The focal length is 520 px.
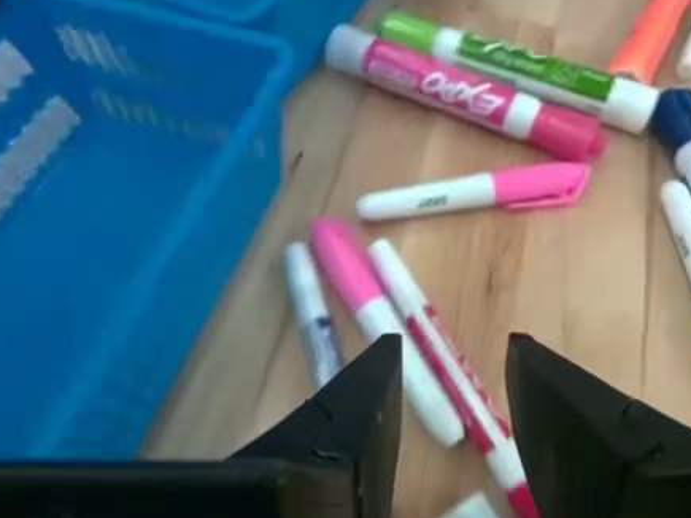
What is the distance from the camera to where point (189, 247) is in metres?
0.142

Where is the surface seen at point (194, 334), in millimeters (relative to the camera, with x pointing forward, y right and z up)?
(171, -48, -24)

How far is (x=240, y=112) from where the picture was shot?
188 mm

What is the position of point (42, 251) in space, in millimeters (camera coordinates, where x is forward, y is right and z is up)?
(202, -110, 2)

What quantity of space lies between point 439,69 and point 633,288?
4.48 inches

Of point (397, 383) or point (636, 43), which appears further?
point (636, 43)

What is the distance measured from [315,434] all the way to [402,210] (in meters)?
0.133

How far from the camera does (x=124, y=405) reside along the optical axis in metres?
0.140

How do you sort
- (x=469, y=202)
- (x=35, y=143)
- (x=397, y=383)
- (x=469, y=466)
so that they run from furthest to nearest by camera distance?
(x=35, y=143) → (x=469, y=202) → (x=469, y=466) → (x=397, y=383)

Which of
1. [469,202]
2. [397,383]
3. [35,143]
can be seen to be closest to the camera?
[397,383]

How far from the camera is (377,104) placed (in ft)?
0.728

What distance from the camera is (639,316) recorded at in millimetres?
164

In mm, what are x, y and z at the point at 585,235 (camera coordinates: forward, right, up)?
(181, 89, 9)

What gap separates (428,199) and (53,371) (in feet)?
0.455

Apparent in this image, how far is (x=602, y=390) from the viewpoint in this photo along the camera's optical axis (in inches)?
2.89

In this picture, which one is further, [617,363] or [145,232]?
[145,232]

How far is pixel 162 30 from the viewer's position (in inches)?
6.96

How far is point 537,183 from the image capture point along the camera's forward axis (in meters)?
0.184

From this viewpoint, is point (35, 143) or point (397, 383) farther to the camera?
point (35, 143)

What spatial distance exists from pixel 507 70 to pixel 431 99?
3.3 cm

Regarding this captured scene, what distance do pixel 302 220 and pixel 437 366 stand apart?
7.7cm

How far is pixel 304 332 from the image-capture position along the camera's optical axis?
173mm

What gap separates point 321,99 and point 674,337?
16.7 cm
